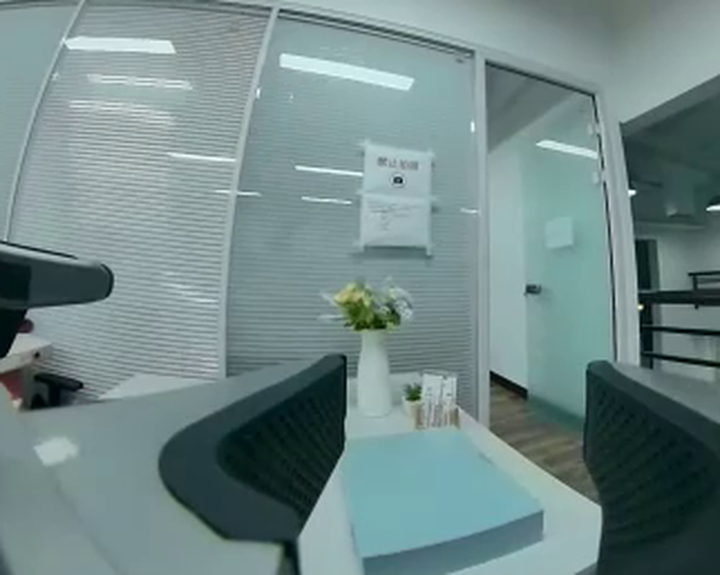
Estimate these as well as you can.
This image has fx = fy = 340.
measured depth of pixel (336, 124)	4.5 ft
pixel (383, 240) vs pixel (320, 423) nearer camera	pixel (320, 423)
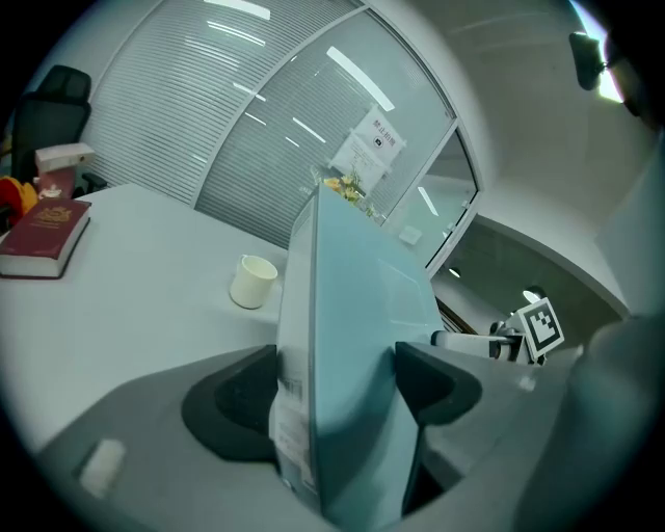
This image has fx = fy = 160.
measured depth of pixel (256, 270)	1.1 ft
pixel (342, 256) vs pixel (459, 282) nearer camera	pixel (342, 256)
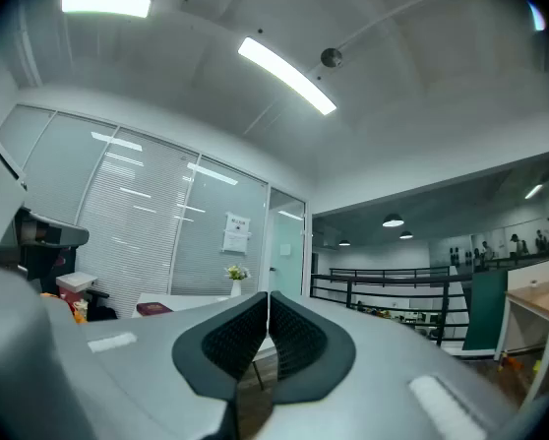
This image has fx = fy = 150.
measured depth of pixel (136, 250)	3.6 ft
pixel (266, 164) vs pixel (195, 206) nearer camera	pixel (195, 206)
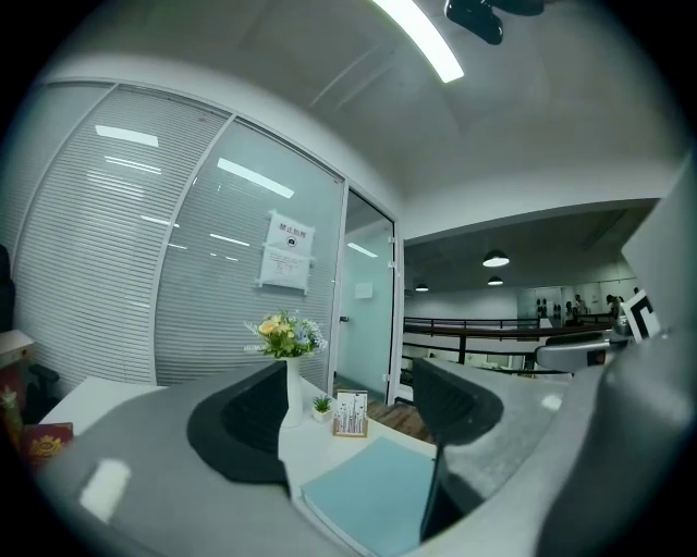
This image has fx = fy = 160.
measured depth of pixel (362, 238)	6.7 ft
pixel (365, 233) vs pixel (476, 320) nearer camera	pixel (365, 233)
